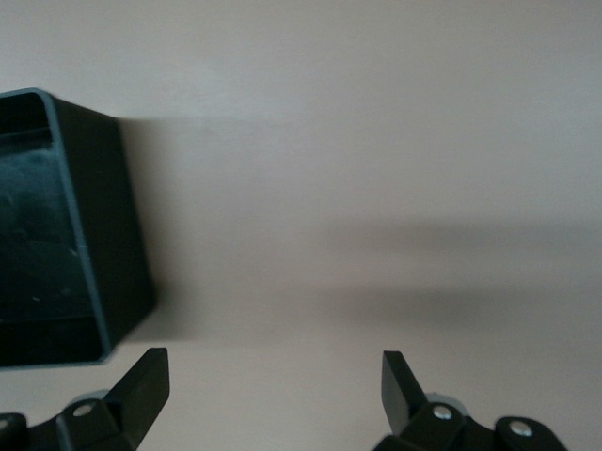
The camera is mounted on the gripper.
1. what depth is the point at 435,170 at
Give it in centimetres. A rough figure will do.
It's roughly 35 cm from the lens.
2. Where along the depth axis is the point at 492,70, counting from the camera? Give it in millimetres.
334 mm from the camera.
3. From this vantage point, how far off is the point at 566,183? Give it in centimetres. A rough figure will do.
Looks like 34 cm.
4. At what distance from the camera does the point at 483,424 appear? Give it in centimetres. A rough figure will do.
I'd say 39 cm.
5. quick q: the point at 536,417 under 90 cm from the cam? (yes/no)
yes
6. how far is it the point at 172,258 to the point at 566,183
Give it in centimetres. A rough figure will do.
Straight line: 41 cm.
